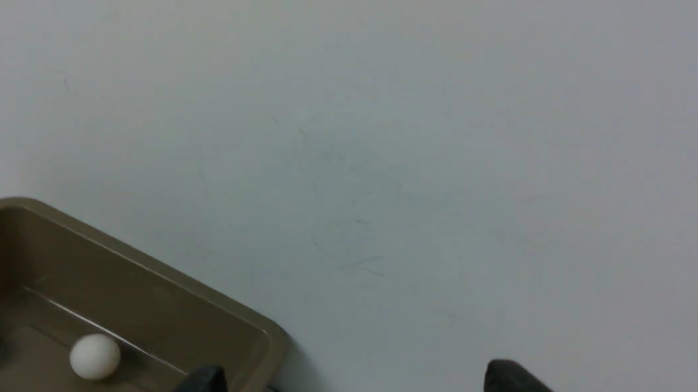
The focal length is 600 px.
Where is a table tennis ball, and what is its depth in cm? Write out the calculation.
Location: (94, 355)
Endpoints: (95, 333), (95, 379)
Apparent size = 379 − 333 = 46 px
Real size ≈ 4.0 cm
Depth = focal length × real size ÷ apparent size = 600 × 4.0 ÷ 46 = 52.2 cm
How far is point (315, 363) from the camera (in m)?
0.529
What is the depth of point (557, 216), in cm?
35.0
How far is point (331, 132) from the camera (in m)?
0.380
